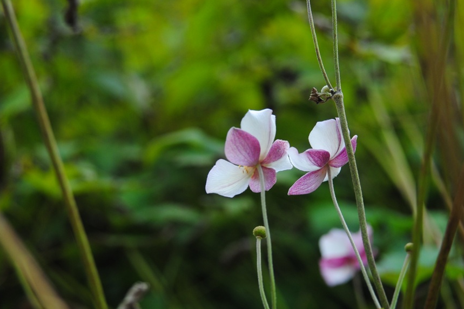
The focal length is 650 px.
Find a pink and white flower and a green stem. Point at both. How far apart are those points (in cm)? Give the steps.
Pink and white flower: pixel (249, 156), depth ≈ 40.5 cm
Green stem: pixel (361, 210), depth ≈ 37.2 cm
Difference across the image ≈ 7.2 cm
Depth difference = 40.5 - 37.2 = 3.3 cm
Distance = √(difference across the image² + depth difference²) = √(7.2² + 3.3²) = 7.9 cm
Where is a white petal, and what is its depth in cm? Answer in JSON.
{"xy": [261, 128], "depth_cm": 40.7}
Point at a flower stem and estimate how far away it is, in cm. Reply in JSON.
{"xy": [268, 243], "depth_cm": 37.9}
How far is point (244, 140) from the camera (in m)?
0.400
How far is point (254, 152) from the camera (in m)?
0.403
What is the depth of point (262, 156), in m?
0.416
